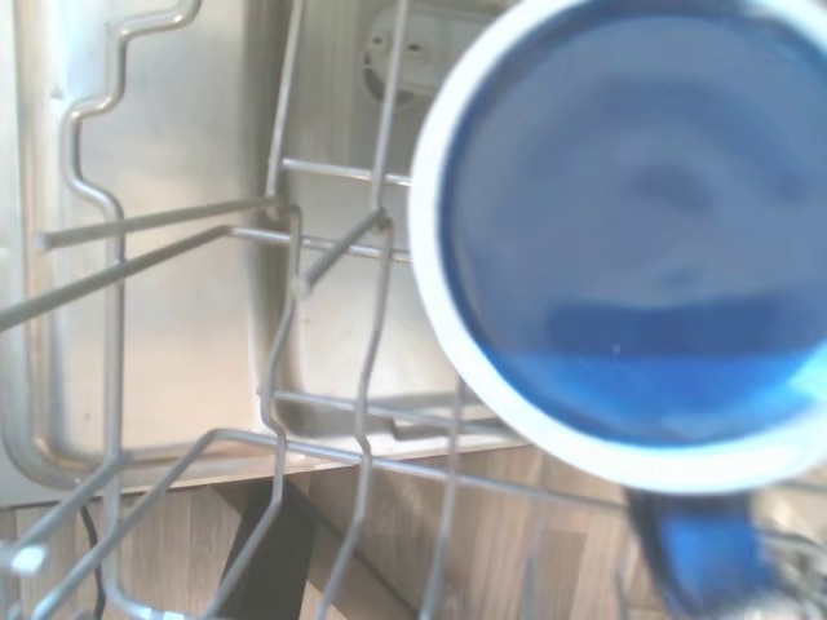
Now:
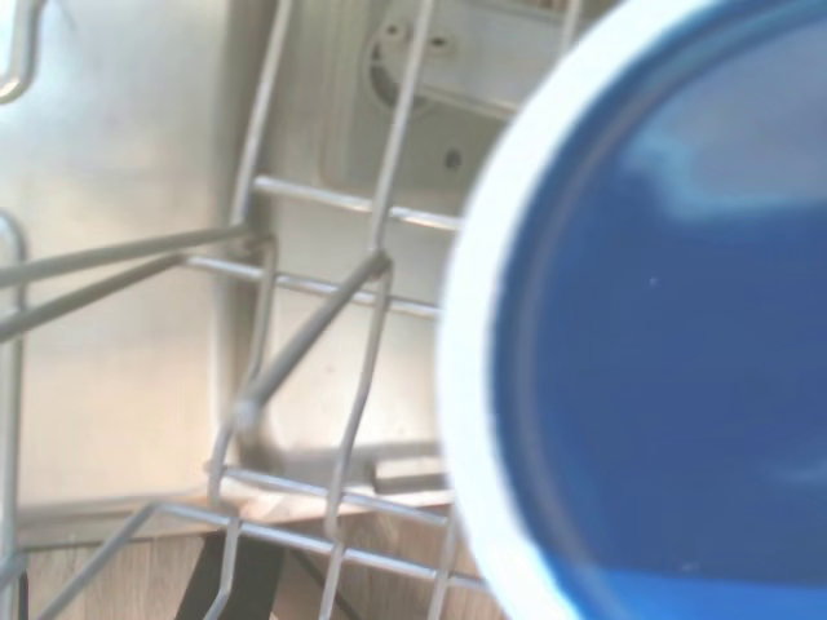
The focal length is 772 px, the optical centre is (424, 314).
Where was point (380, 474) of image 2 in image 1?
[398, 423]
